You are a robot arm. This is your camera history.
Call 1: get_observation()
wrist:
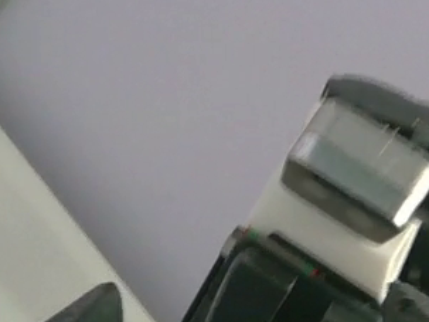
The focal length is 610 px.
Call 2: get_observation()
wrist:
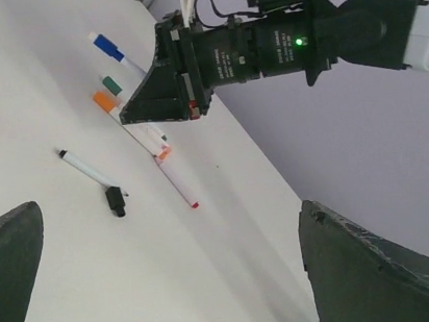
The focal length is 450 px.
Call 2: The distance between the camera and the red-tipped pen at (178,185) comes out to 572 mm.
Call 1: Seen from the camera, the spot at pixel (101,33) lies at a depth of 852 mm.
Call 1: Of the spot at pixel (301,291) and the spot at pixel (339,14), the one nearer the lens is the spot at pixel (301,291).
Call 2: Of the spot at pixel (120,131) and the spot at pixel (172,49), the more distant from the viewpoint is the spot at pixel (120,131).
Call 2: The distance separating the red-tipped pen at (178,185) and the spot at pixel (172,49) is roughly 201 mm.
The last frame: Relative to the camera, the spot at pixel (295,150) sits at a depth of 855 mm.
